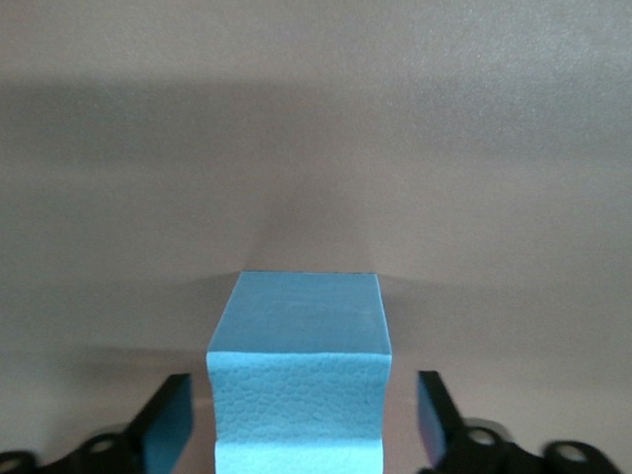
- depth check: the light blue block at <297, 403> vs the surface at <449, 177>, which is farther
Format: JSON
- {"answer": "surface at <449, 177>"}
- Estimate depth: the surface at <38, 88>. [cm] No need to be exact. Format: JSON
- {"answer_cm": 17}
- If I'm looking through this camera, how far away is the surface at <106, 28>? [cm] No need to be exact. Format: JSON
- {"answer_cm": 16}
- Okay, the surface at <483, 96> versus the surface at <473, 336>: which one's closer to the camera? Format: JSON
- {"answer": "surface at <483, 96>"}
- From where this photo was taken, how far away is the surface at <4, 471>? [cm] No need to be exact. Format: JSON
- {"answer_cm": 10}
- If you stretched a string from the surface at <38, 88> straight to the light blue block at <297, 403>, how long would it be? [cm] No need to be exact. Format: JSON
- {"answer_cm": 16}
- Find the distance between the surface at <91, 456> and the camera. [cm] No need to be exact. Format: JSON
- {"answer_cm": 10}
